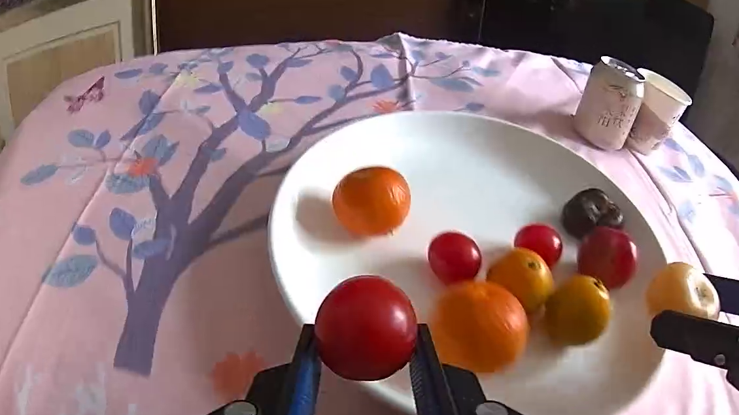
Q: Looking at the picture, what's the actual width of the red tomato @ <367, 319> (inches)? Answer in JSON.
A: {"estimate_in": 1.1}
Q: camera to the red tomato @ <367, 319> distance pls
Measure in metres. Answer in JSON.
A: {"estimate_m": 0.105}
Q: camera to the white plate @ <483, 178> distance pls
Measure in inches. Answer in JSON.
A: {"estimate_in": 11.8}
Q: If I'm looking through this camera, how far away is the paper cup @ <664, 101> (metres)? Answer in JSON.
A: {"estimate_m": 0.320}
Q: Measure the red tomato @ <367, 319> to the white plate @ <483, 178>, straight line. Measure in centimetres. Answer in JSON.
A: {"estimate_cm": 22.4}
